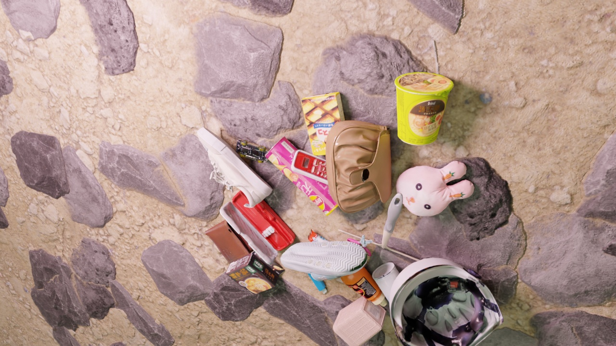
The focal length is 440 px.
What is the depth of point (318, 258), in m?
1.072
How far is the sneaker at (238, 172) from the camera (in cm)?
112.8
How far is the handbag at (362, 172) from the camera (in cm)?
97.4
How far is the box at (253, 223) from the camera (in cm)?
117.8
